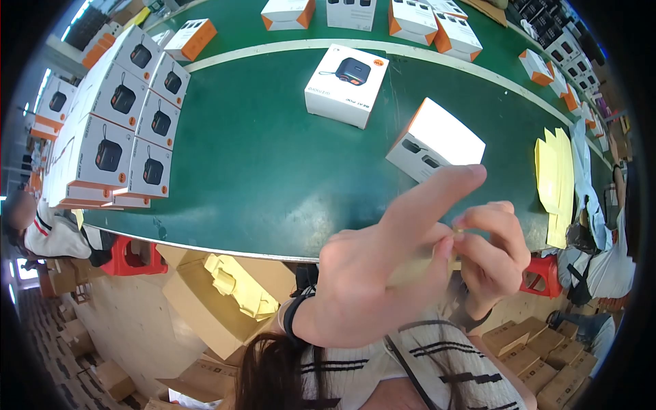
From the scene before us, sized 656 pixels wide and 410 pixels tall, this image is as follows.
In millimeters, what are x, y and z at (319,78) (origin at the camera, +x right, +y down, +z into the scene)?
(-1, -188, 261)

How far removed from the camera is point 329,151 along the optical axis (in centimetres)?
31.9

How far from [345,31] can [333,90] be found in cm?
24.2

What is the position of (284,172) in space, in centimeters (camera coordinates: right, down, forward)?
(-5.5, -5.7, 32.3)

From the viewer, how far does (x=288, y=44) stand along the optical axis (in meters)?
0.336

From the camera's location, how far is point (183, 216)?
1.108 feet

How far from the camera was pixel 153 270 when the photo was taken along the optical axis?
1.000 m

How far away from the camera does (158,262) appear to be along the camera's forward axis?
1.012m

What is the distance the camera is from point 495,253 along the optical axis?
0.093 metres

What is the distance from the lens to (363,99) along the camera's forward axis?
257mm

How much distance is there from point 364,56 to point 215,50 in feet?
1.270

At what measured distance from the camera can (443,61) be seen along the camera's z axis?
0.311 m

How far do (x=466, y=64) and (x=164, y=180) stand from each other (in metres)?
0.702

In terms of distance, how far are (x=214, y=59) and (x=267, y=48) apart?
0.137m

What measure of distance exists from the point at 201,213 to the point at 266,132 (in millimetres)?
181

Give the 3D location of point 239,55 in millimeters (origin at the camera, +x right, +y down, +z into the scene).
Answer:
(-178, -336, 344)

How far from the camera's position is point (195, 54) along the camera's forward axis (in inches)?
14.09

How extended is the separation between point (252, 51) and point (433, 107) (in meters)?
0.384
